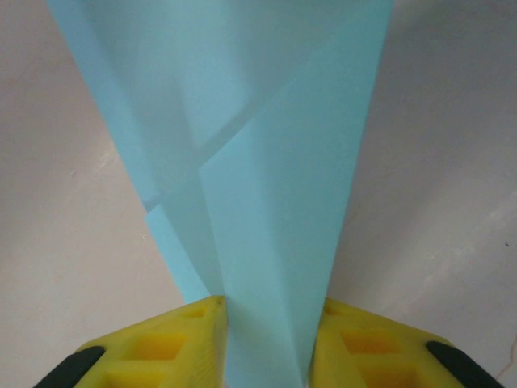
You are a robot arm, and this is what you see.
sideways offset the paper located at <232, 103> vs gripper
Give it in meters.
left by 0.011 m

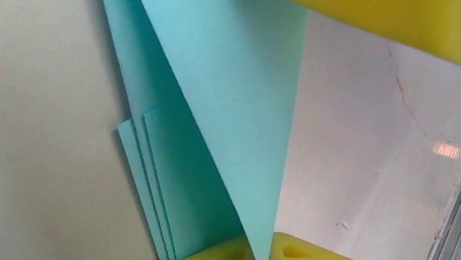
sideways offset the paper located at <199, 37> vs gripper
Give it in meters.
left by 0.012 m

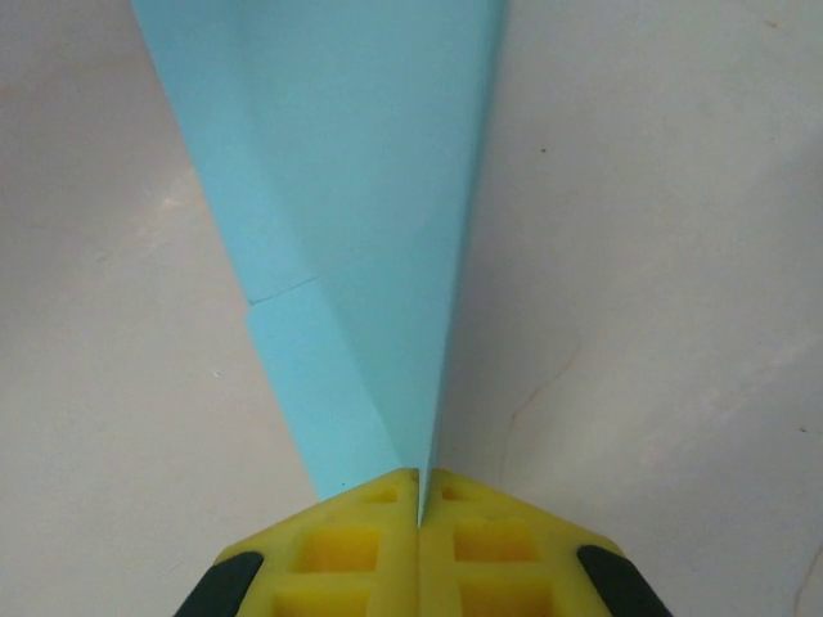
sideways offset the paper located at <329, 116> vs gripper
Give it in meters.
left by 0.019 m

